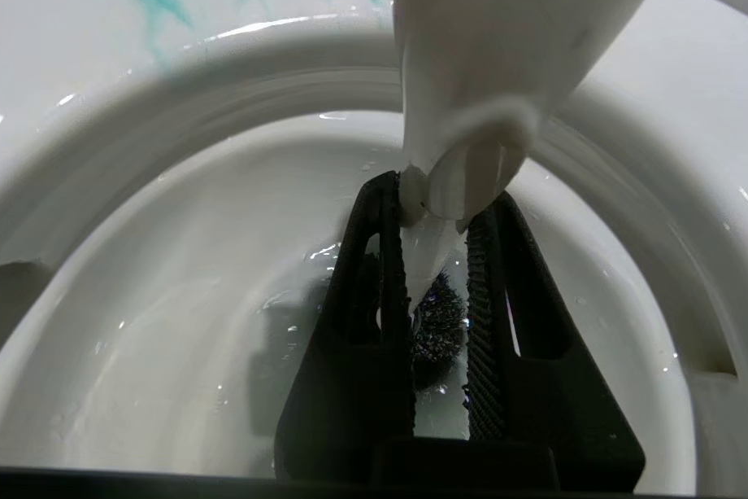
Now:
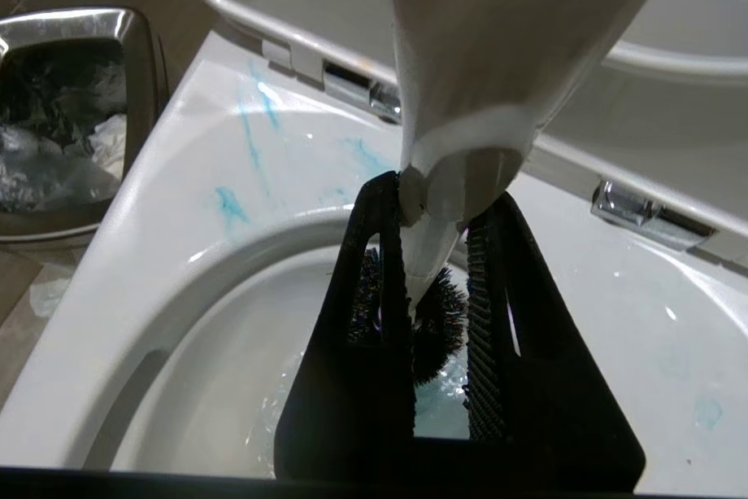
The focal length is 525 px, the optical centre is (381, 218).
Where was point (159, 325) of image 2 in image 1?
[17, 209]
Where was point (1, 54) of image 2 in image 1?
out of view
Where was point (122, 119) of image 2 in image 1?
out of view
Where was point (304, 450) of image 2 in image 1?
on the gripper
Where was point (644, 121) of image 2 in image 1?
out of view
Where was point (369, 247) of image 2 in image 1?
on the gripper
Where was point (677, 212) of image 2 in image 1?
out of view
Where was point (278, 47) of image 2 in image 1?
out of view
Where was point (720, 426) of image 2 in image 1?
out of view
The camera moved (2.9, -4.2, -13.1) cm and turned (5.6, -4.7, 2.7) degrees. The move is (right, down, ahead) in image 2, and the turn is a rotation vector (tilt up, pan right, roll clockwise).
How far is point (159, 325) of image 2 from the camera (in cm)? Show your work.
Match in image 1: (17, 209)
Lens distortion: small
Corrected for the turn = (17, 209) rotated by (-5.6, 4.7, -2.7) degrees = (77, 275)
Parallax in x = 77 - 159 = -82 px
Pixels from centre = 77 - 381 = -304 px
Depth = (focal length × move right - pixels from centre × move ahead) / parallax = (525 × 2.9 - (-304) × (-13.1)) / (-82) = (1522.5 - 3982.4) / (-82) = -2459.9 / (-82) = 30.0 cm
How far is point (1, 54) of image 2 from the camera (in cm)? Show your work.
Match in image 1: out of view, so can't triangulate
Depth ≈ 45.7 cm
